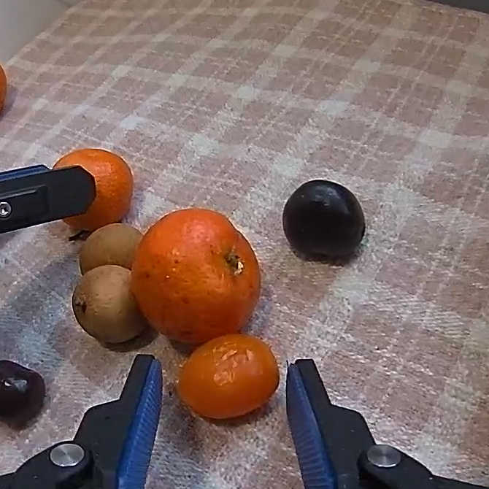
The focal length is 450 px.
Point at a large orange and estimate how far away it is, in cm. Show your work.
Position in the image: (193, 268)
Edges: (174, 211), (214, 336)
Apparent size = sqrt((214 - 174)^2 + (336 - 211)^2) = 131 px
Physical size ≈ 3.8 cm
Distance = focal length * physical size / apparent size = 450 * 3.8 / 131 = 13.1 cm
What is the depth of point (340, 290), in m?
0.143
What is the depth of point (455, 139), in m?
0.161
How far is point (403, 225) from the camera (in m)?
0.148
